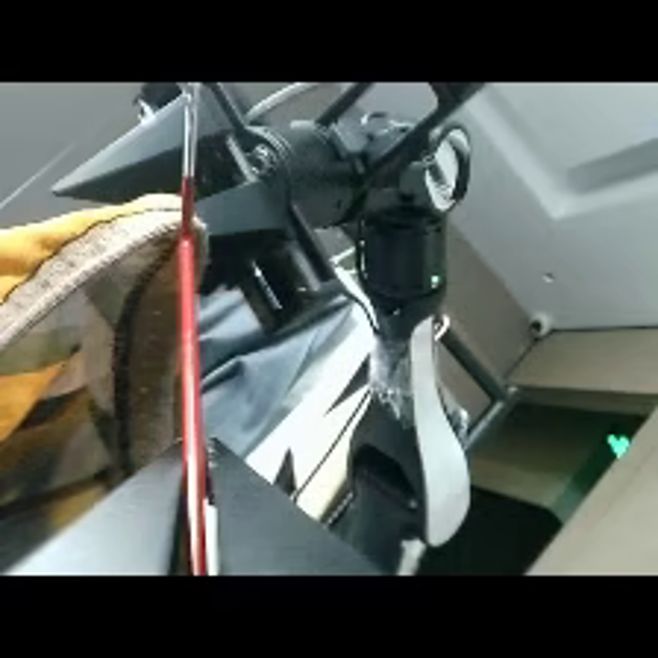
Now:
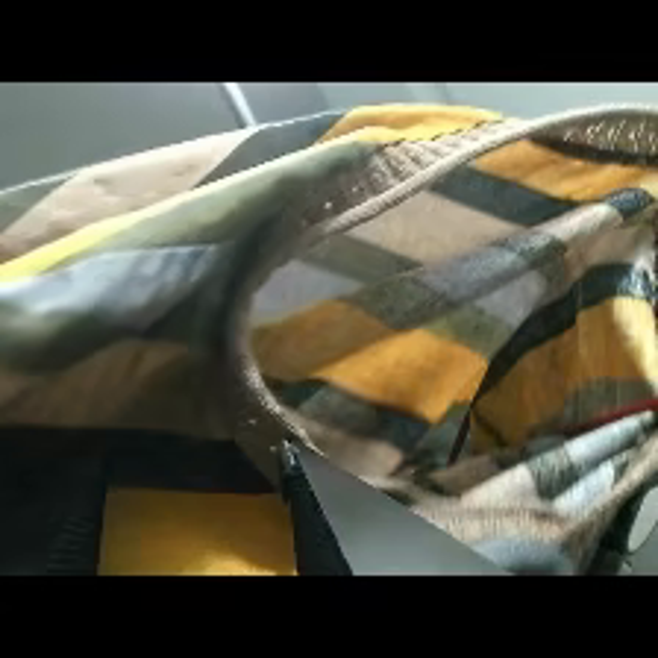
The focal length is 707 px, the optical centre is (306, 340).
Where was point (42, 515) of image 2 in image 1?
on the gripper
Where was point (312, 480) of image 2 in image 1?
on the gripper
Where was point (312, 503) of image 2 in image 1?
on the gripper
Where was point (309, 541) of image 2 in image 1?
on the gripper
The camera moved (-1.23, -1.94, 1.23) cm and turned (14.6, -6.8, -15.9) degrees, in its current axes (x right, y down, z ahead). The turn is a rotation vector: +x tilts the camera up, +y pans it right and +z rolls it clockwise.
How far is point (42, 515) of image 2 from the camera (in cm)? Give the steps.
Match in image 1: it moves with the camera, so can't triangulate
Depth by eye: about 11.8 cm
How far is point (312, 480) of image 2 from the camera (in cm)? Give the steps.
Match in image 1: it moves with the camera, so can't triangulate
Depth by eye: about 13.7 cm
